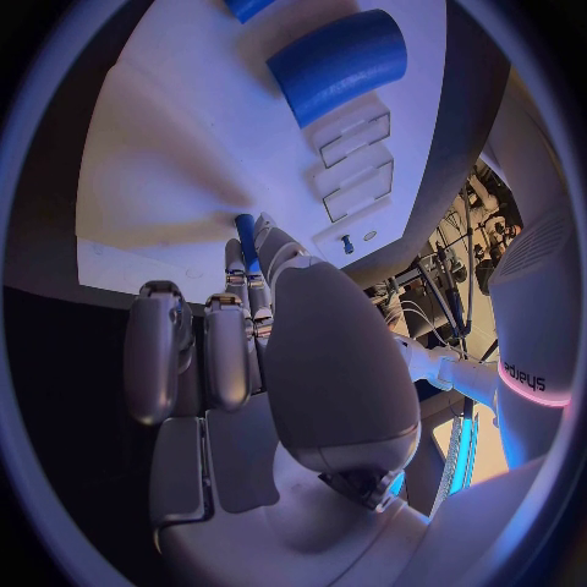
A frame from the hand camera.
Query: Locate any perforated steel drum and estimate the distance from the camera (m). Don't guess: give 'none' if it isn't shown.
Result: none
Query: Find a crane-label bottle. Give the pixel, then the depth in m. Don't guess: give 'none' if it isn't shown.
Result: none
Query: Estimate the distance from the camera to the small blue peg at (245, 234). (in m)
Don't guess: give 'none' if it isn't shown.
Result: Roughly 0.132 m.
